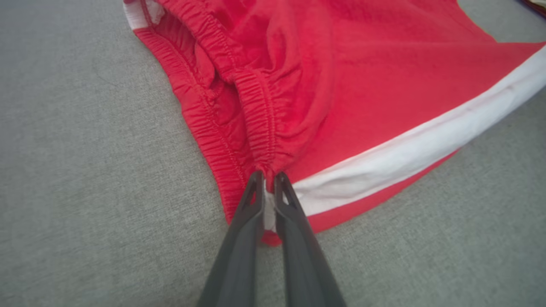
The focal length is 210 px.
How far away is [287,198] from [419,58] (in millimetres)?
154

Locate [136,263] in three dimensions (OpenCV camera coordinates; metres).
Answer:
(-0.066, 0.049, 0.099)

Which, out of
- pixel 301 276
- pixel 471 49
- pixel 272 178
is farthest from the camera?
pixel 471 49

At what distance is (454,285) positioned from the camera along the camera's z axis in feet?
0.389

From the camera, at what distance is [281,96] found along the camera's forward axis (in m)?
0.123

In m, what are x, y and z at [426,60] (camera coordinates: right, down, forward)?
(0.116, -0.077, 0.154)

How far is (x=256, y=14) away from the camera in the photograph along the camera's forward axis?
0.464 feet

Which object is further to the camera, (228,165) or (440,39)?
(440,39)

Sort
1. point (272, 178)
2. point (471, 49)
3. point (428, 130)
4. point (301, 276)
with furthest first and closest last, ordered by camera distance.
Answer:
point (471, 49) > point (428, 130) > point (272, 178) > point (301, 276)

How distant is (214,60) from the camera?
132 mm

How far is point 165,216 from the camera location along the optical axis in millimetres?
109

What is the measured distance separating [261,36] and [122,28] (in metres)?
0.124

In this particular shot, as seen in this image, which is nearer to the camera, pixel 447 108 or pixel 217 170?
pixel 217 170

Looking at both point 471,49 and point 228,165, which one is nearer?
point 228,165

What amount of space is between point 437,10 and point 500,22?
0.156 metres

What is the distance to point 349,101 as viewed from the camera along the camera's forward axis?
14.0 cm

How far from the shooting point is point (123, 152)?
0.121 m

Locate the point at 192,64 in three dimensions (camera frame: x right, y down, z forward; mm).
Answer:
(-55, -67, 141)

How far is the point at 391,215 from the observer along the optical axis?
12.5cm

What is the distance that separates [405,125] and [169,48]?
16.9 cm

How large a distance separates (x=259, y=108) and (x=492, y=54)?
0.201 metres

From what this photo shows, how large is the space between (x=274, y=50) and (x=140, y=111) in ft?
0.309

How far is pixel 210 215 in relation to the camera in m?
0.111
